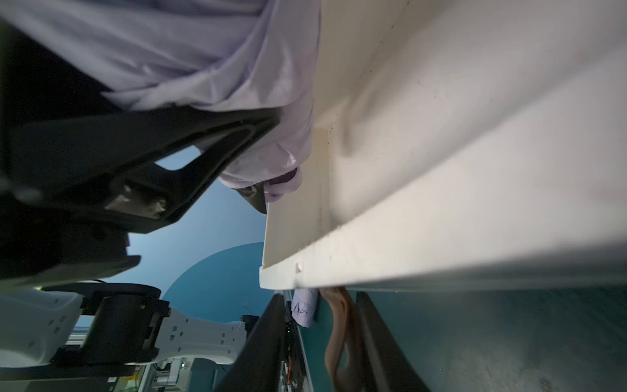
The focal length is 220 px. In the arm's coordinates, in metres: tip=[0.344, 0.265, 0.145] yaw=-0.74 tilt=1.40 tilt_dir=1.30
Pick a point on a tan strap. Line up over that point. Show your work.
Tan strap: at (339, 325)
Where the gripper would land: (518, 327)
Gap right in the picture ~ 0.015 m (measured parallel to the ground, though from here the point appears left of the landing spot)
Gap up in the picture ~ -0.006 m
Picture right, in the arm's axes = (cos(yaw), sin(yaw)) = (cos(-0.74), sin(-0.74)) = (0.738, -0.674)
Picture up, in the arm's axes = (-sin(yaw), cos(yaw)) = (0.674, 0.738)
Move = gap right * picture right + gap up * picture up = 0.015 * (0.738, -0.674) + (-0.006) * (0.674, 0.738) = (0.007, -0.015) m
Target = tip + move = (0.344, 0.265) + (0.007, -0.015) = (0.351, 0.250) m
Length of the move = sqrt(0.007**2 + (-0.015)**2) = 0.017 m
Lined up before the move (within 0.02 m)? 0.017 < 0.02, so yes
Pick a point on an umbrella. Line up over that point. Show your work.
Umbrella: at (203, 51)
Where the gripper would land: (518, 327)
Gap right in the picture ~ 0.061 m (measured parallel to the ground, though from here the point appears left of the landing spot)
Gap up in the picture ~ 0.049 m
Picture right, in the arm's axes = (cos(yaw), sin(yaw)) = (cos(-0.74), sin(-0.74)) = (0.738, -0.674)
Picture up, in the arm's axes = (-sin(yaw), cos(yaw)) = (0.674, 0.738)
Move = gap right * picture right + gap up * picture up = 0.061 * (0.738, -0.674) + 0.049 * (0.674, 0.738) = (0.078, -0.005) m
Target = tip + move = (0.344, 0.265) + (0.078, -0.005) = (0.422, 0.260) m
Length of the move = sqrt(0.078**2 + (-0.005)**2) = 0.078 m
Lined up before the move (within 0.02 m)? 0.078 >= 0.02, so no
